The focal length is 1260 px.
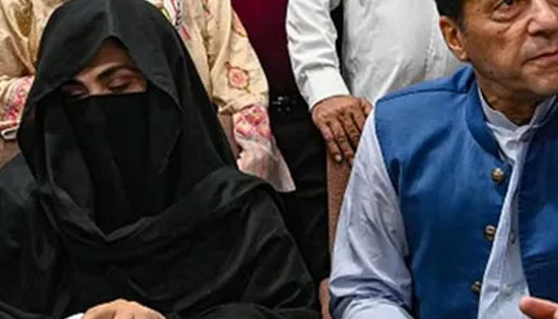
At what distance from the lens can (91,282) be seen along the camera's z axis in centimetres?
230

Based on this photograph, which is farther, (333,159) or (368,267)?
(333,159)

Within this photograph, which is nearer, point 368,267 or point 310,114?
point 368,267

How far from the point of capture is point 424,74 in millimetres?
2791

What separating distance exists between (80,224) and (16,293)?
0.67ft

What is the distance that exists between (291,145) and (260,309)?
0.75 meters

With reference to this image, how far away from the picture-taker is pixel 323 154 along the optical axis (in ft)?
9.35

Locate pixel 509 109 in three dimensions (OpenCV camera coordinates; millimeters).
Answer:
(369, -81, 2008)

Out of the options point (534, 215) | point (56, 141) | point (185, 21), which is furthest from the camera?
point (185, 21)

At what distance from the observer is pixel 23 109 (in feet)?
7.97

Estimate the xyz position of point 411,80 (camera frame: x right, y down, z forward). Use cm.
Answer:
(29, -18, 279)

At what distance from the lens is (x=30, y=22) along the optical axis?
2.84m

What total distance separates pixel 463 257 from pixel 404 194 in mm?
144

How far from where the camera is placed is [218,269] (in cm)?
230

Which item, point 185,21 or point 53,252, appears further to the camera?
point 185,21

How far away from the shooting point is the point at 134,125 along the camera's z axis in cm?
230

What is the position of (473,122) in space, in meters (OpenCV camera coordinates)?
(0.31, -0.06, 2.02)

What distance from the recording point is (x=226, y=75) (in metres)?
2.83

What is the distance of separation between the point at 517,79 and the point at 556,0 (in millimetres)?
139

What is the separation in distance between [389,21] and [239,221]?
0.71 metres

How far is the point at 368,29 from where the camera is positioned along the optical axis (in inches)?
111

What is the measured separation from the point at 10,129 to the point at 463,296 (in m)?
1.15

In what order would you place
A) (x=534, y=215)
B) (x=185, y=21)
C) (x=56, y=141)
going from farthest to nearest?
(x=185, y=21) > (x=56, y=141) > (x=534, y=215)
